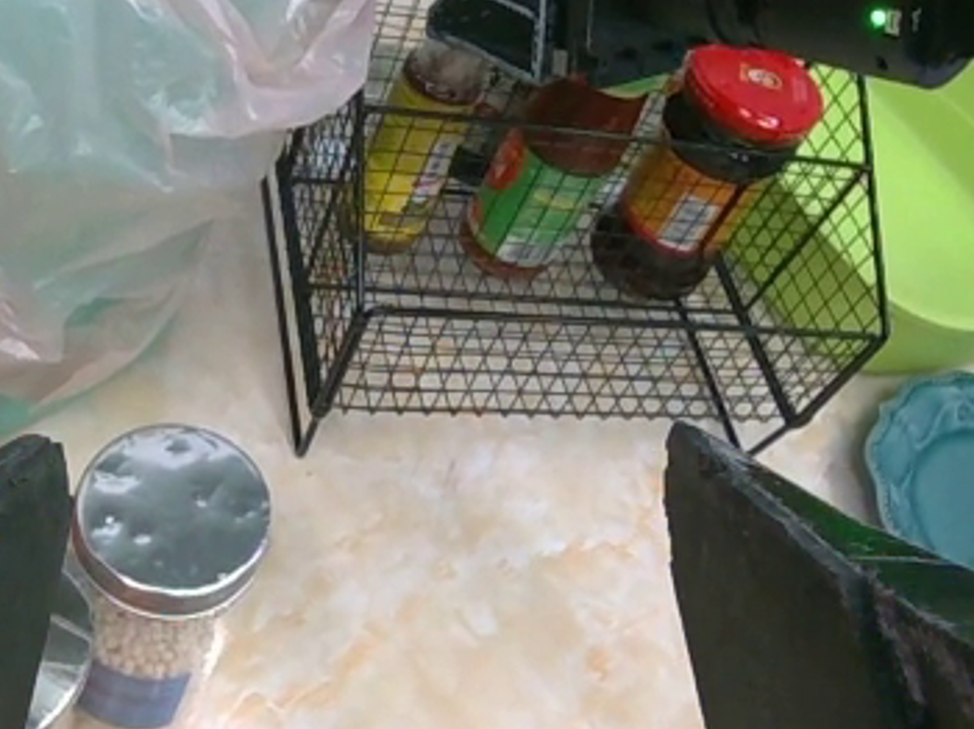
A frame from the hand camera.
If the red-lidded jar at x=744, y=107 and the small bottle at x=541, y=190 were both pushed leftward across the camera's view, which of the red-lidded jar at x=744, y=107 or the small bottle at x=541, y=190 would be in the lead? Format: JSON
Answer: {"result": "the small bottle"}
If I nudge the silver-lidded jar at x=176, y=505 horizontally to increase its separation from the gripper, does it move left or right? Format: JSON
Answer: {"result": "left"}
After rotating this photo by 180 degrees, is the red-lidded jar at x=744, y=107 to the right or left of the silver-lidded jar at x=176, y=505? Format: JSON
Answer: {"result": "left"}
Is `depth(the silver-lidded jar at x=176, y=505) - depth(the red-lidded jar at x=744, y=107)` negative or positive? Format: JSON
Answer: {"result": "negative"}
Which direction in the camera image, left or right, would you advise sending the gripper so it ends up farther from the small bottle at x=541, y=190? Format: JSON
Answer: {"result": "left"}
